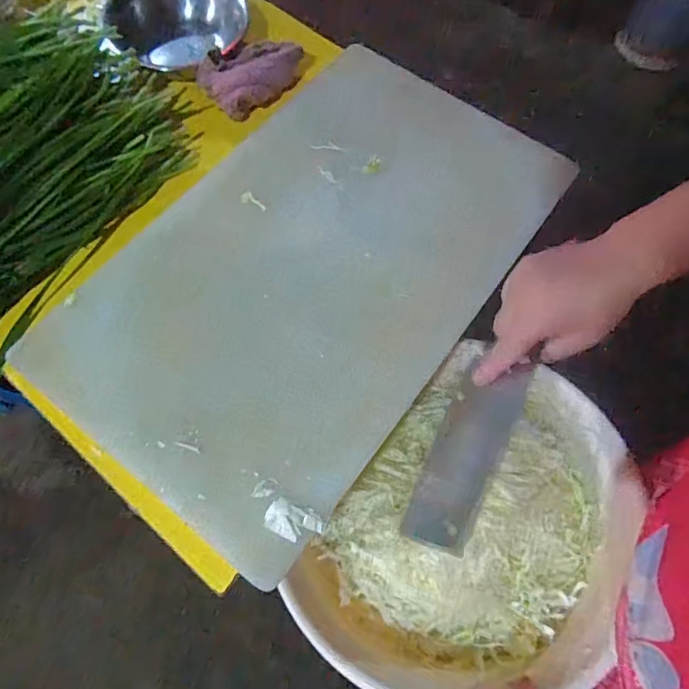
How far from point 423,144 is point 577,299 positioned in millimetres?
299

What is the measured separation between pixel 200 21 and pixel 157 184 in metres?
0.274

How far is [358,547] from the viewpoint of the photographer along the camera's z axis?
52.9 centimetres

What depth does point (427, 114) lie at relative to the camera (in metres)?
0.622

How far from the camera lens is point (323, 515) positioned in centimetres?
43.5

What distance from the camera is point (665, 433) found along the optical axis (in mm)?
584

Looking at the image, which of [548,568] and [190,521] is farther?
[548,568]

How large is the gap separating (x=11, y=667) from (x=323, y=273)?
49.38 inches

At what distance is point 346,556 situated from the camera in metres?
0.555

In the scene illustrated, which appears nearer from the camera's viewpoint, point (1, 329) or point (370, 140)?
point (1, 329)

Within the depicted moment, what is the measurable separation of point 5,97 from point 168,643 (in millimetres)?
1107

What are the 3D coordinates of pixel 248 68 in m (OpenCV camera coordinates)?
(-0.118, -0.336, 0.588)

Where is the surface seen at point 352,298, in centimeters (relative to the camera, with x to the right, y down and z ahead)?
(0.7, -5.0, 53.2)

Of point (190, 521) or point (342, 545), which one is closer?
point (190, 521)

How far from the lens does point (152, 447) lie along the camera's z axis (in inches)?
17.33

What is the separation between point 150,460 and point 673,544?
39.4 cm

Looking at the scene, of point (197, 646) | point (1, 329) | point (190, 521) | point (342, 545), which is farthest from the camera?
point (197, 646)

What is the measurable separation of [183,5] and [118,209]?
1.102ft

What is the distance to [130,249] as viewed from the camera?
1.691 ft

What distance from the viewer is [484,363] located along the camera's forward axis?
0.435m

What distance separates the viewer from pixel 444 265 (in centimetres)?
55.6

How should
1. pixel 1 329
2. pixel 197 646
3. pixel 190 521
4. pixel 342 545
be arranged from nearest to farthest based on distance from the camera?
pixel 190 521, pixel 1 329, pixel 342 545, pixel 197 646

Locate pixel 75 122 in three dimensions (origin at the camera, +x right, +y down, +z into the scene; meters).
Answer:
(-0.293, -0.241, 0.513)
